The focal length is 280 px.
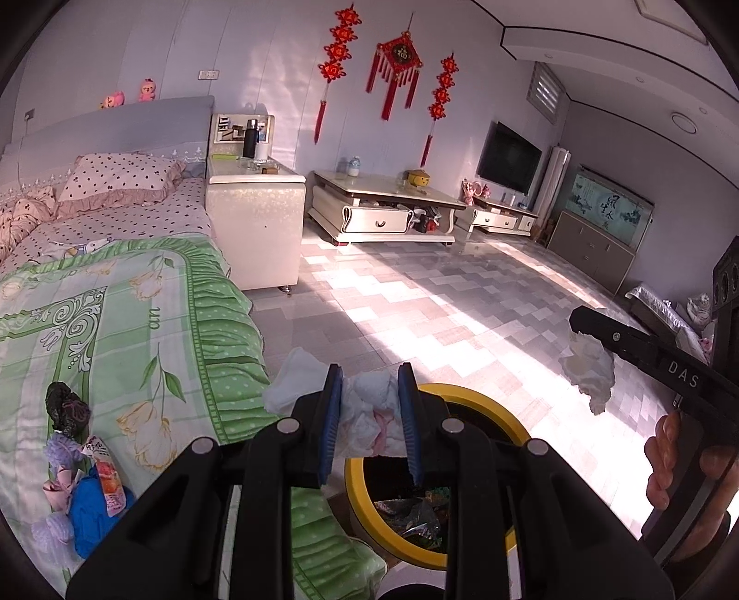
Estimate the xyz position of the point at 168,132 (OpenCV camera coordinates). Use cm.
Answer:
(-130.7, -108.2, 124.2)

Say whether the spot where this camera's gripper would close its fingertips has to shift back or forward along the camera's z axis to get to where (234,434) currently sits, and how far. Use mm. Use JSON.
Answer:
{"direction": "forward", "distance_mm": 167}

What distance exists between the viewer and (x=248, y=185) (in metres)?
1.079

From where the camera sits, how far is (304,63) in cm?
164.9

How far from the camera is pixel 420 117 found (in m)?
2.470

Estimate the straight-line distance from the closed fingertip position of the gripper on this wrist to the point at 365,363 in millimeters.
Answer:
1076

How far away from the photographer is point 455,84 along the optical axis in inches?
93.91

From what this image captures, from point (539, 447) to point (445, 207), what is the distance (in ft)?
9.245

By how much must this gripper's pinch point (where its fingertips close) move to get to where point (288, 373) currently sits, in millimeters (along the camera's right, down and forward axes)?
(-43, 4, 11)

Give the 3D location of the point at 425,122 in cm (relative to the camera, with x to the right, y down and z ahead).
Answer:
(57.7, -187.8, 253.6)

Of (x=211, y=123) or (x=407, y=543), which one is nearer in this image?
(x=407, y=543)

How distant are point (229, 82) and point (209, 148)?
613 millimetres

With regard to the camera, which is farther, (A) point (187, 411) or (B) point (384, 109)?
(B) point (384, 109)

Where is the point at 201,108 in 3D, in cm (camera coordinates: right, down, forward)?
(-116.4, -131.2, 135.1)

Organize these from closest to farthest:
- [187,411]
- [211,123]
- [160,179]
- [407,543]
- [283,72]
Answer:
[407,543] < [187,411] < [160,179] < [211,123] < [283,72]

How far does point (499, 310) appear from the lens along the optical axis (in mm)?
1847

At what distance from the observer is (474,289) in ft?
6.640

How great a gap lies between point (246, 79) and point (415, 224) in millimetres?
1963

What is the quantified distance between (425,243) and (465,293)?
87.3cm

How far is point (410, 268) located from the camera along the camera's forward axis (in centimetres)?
205.9

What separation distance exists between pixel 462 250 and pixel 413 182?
33.66 inches

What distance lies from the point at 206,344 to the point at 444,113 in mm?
3213

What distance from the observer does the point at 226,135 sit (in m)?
1.547

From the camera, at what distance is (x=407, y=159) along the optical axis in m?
2.712

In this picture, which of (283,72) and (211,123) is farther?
(283,72)

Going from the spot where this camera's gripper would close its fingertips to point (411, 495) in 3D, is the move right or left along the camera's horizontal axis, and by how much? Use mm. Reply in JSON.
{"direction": "right", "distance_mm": 75}

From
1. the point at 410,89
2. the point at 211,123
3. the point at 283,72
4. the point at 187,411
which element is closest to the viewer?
the point at 187,411
